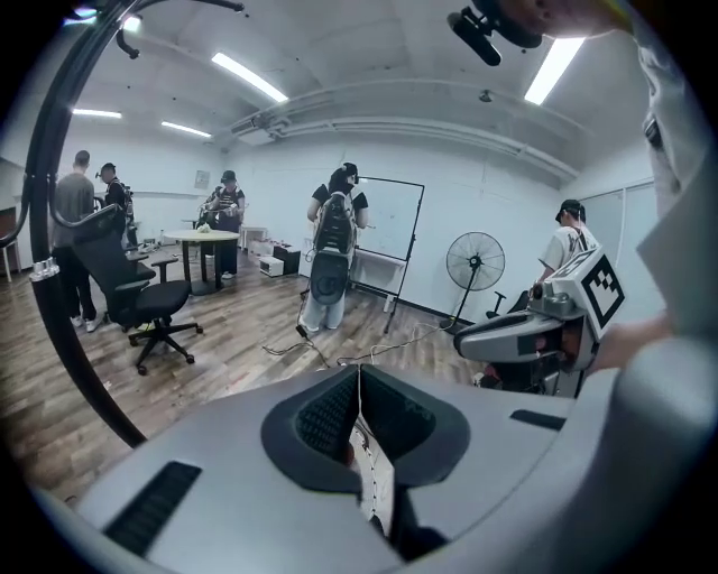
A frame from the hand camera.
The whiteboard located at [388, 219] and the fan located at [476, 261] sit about 1.31 m from each other.
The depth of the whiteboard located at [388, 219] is 1.89 m.
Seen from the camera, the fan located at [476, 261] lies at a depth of 1.99 m.
